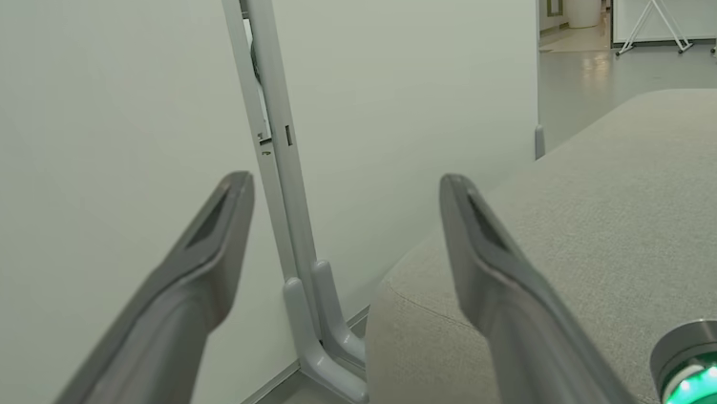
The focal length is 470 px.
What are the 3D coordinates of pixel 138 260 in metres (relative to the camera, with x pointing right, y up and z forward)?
(-0.281, -0.075, 0.596)

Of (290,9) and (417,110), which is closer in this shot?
(290,9)

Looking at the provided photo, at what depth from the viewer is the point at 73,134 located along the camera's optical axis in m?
0.512

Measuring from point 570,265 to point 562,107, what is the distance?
2240 millimetres

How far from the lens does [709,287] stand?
0.448m

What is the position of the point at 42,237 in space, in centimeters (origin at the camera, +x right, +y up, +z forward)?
(-35.3, -4.1, 50.8)

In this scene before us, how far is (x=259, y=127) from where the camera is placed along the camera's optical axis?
2.304ft

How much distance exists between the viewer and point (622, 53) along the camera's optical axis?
3.470 metres

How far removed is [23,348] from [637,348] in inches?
24.48

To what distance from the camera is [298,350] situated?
832 mm

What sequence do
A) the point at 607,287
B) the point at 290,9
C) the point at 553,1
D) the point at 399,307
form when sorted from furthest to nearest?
the point at 553,1, the point at 290,9, the point at 399,307, the point at 607,287

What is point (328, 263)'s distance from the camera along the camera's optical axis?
85.7 cm

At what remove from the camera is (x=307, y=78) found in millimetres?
744

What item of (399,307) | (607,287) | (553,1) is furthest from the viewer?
(553,1)

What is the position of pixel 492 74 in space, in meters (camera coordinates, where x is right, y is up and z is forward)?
(0.328, 0.313, 1.148)

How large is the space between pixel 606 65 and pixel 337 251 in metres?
3.118

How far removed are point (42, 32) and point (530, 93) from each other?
46.39 inches

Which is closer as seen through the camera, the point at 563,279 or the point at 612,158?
the point at 563,279

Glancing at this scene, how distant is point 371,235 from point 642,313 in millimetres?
539

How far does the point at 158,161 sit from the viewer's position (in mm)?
594

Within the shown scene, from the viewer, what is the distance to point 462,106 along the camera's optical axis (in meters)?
1.077

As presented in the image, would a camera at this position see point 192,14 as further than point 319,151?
No

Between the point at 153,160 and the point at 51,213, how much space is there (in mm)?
132
